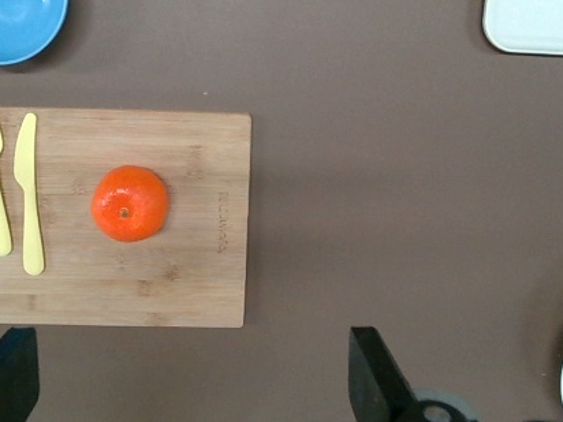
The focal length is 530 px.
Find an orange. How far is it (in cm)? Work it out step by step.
Position in the image: (131, 198)
Opposite edges: (92, 203), (168, 203)
Span in the image = 168 - 92 = 76 px
Physical span ≈ 7.4 cm
Depth = focal length · physical span / span in the image = 530 · 7.4 / 76 = 51.6 cm
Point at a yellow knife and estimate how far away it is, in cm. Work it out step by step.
Position in the image: (25, 153)
Opposite edges: (23, 119), (32, 273)
Span in the image = √((32 - 23)² + (273 - 119)²) = 154 px
Physical span ≈ 16.6 cm
Depth = focal length · physical span / span in the image = 530 · 16.6 / 154 = 57.1 cm
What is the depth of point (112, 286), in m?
0.574
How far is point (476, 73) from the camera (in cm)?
56.5
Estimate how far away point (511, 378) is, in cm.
61.4
